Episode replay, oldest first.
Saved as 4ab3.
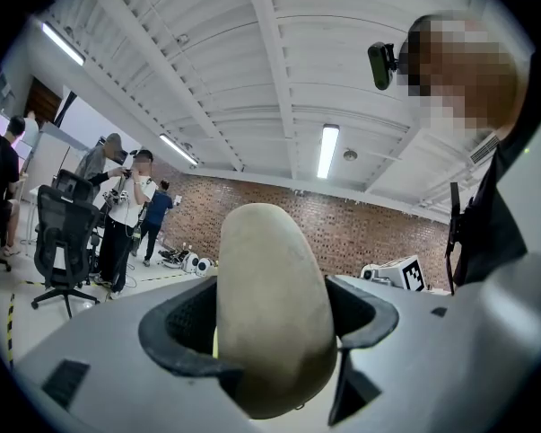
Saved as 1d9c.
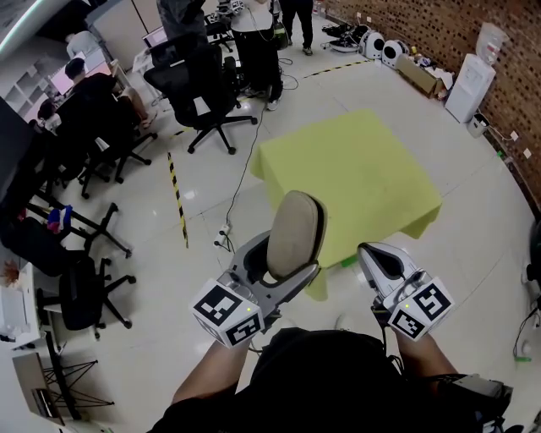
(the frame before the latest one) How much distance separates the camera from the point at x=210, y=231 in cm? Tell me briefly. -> In camera coordinates, the point at x=210, y=231 has a depth of 332 centimeters.
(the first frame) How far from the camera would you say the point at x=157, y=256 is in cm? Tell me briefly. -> Looking through the camera, the point at x=157, y=256 is about 260 centimeters away.
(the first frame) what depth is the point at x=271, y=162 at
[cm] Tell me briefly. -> In camera coordinates, the point at x=271, y=162 has a depth of 316 centimeters.
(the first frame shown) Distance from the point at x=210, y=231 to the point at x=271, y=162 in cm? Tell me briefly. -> A string stretched from the point at x=271, y=162 to the point at x=210, y=231 would measure 232 centimeters.
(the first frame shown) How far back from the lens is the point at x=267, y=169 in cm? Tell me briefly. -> The camera is separated from the point at x=267, y=169 by 341 centimeters.
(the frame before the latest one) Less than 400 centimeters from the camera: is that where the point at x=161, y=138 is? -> yes
